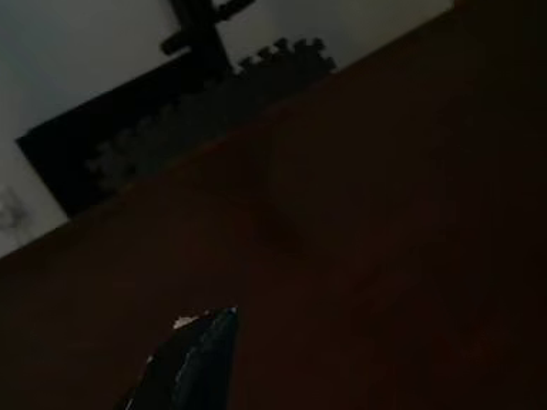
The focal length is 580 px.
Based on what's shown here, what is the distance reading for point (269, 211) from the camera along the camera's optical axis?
0.48 meters

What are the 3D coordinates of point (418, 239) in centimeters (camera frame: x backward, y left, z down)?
(-38.9, -9.8, 2.3)

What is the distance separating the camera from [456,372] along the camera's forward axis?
0.29 meters

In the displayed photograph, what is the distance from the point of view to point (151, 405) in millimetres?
81

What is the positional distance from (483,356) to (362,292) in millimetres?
93

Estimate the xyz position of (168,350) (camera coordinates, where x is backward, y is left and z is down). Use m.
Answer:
(-0.095, 0.017, 0.023)

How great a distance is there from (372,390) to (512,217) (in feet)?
0.53

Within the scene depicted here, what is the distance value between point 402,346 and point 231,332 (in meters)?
0.23

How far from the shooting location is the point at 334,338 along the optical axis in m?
0.34

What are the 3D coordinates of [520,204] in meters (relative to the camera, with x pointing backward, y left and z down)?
(-0.385, -0.169, -0.001)

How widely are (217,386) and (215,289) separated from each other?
12.67 inches

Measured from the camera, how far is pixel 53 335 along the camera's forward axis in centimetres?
43.7

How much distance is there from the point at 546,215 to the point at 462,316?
4.02 inches

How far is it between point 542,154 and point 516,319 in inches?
6.61

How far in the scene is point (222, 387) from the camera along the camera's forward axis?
3.96 inches

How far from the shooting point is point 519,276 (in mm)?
332

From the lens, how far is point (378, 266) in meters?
0.38

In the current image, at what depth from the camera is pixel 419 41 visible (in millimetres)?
662
